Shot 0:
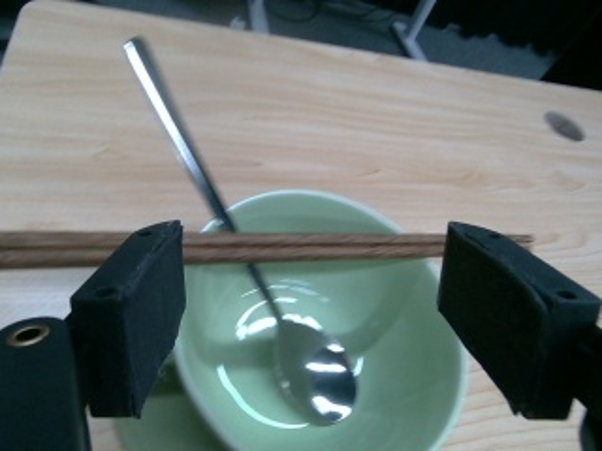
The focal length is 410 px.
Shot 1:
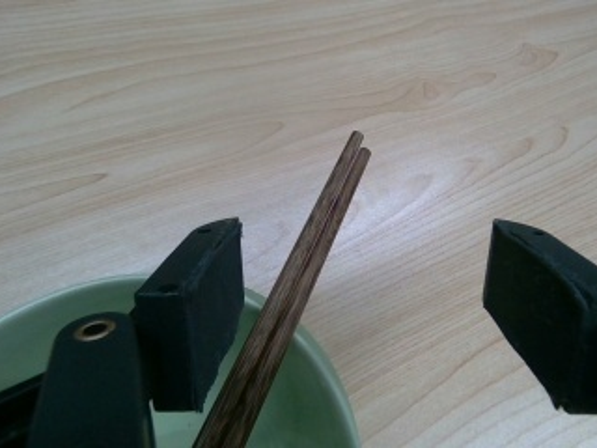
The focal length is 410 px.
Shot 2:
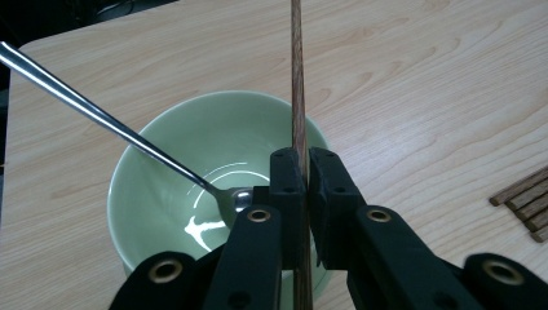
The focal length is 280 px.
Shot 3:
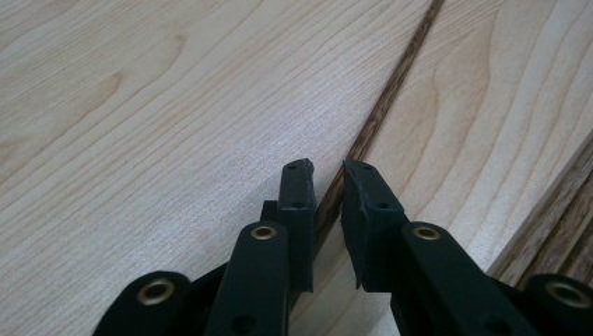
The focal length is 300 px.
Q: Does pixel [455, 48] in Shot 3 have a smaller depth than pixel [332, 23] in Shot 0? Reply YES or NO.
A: YES
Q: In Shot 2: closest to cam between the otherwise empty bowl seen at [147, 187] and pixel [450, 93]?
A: The otherwise empty bowl seen at [147, 187]
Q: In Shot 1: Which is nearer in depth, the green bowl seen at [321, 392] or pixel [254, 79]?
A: The green bowl seen at [321, 392]
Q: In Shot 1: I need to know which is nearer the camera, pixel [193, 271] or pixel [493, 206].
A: Pixel [193, 271]
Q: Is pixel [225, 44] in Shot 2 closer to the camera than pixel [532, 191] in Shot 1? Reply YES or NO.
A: NO
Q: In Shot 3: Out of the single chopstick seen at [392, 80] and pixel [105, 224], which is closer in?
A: Pixel [105, 224]
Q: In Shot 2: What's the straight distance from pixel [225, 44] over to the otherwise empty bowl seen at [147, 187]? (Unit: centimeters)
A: 21.0 centimeters
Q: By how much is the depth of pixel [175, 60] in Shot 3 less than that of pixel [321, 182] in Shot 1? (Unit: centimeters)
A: 8.7 centimeters
